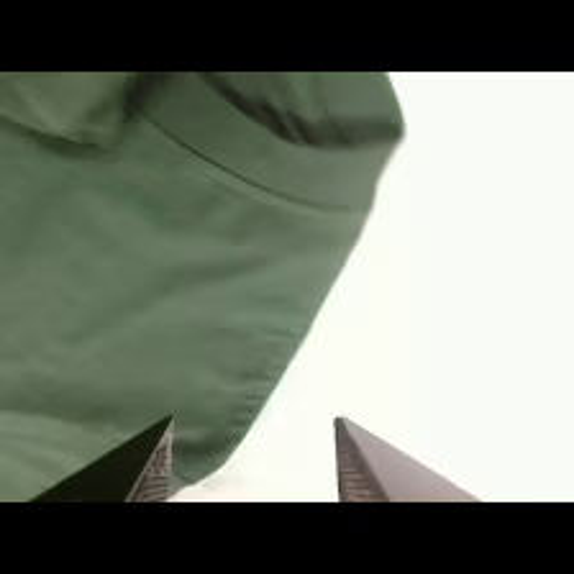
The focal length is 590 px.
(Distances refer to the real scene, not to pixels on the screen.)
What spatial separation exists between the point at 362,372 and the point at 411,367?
2.0cm

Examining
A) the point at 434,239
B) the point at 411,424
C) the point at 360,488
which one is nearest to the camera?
the point at 360,488

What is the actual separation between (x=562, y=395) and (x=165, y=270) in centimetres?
16.6

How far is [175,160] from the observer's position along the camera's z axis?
20.6 centimetres

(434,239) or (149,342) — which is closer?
(434,239)

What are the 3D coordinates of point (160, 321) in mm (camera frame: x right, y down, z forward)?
(-38, 1, 251)

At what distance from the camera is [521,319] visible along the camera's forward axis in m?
0.219

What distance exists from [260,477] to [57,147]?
181 millimetres

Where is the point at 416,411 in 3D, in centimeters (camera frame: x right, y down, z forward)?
(7.2, 4.0, 25.3)

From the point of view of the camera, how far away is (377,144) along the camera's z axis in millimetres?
190

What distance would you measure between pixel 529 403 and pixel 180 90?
0.593ft

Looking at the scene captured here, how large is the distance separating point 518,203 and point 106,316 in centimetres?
16.7

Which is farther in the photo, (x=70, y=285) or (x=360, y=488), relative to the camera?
(x=70, y=285)

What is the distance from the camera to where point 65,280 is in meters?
0.247

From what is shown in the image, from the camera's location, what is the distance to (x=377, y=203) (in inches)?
7.98

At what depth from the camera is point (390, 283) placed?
0.220 metres

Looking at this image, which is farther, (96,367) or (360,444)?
(96,367)

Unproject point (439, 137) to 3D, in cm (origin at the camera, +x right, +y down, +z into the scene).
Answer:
(6.0, -5.8, 18.6)

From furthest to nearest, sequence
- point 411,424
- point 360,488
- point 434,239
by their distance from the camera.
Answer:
point 411,424, point 434,239, point 360,488

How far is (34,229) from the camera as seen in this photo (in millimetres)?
234

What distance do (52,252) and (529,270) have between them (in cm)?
18.2

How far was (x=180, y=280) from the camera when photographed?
9.32 inches

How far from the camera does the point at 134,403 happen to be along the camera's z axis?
0.284 m
